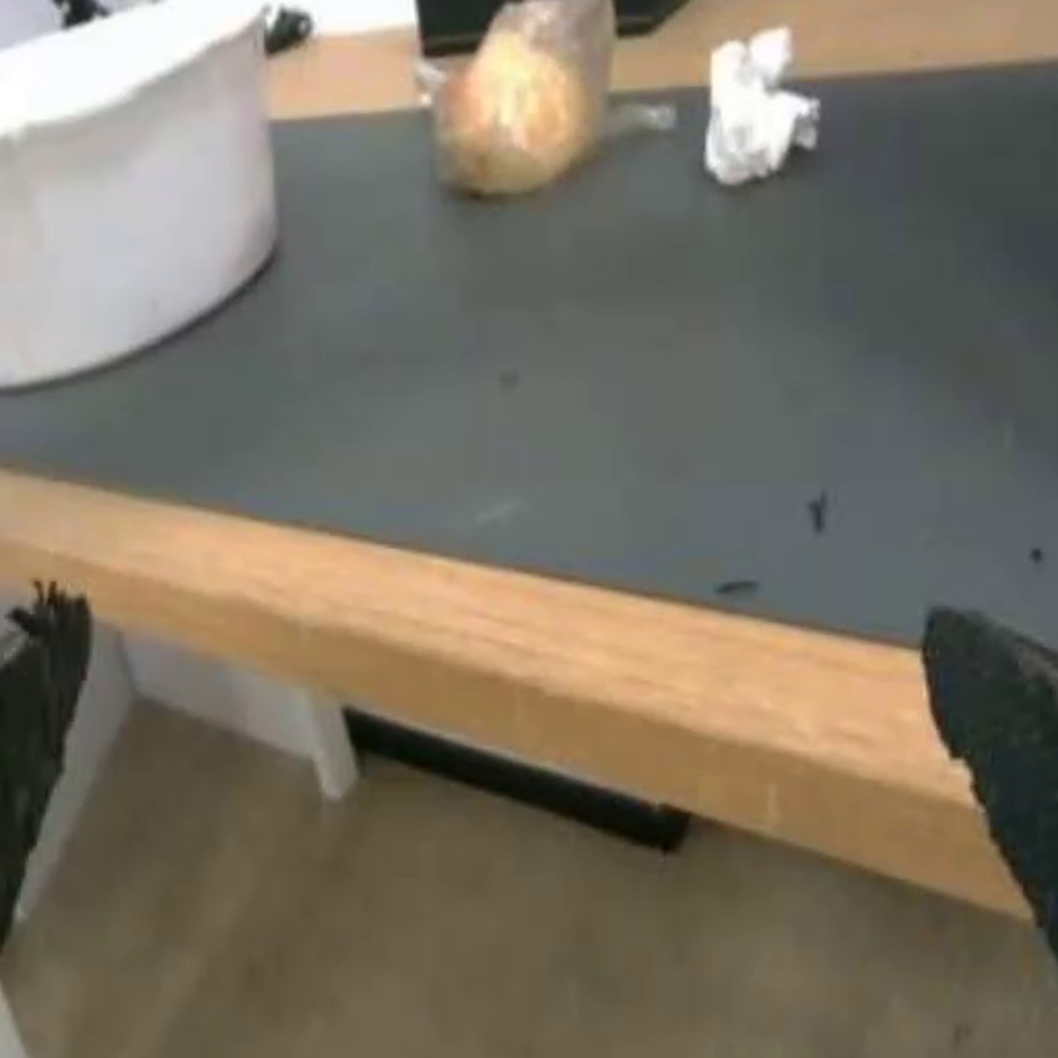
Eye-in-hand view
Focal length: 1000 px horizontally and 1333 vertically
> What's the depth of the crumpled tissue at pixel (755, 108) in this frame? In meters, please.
about 0.465 meters
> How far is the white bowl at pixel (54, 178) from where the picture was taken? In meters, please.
about 0.421 meters
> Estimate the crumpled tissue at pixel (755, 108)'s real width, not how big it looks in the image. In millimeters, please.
about 55 millimeters
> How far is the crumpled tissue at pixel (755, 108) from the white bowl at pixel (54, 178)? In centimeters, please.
about 31.6 centimeters
